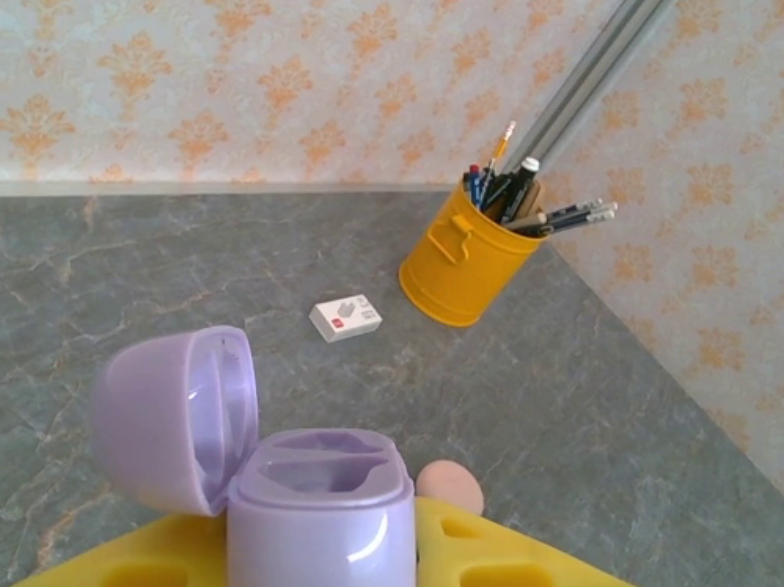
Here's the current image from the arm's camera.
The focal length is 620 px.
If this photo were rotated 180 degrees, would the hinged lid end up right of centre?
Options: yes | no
yes
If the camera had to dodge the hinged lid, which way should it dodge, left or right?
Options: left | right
right
